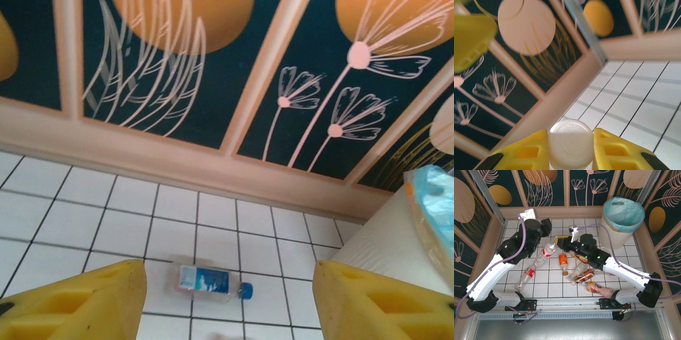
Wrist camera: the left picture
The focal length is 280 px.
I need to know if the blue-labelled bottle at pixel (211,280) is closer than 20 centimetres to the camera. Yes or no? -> No
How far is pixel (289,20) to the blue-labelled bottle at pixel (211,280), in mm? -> 473 millimetres
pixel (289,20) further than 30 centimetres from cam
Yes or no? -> Yes
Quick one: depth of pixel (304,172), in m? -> 0.731 metres
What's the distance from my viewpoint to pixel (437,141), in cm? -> 66.7 centimetres
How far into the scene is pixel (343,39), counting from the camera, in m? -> 0.498 metres
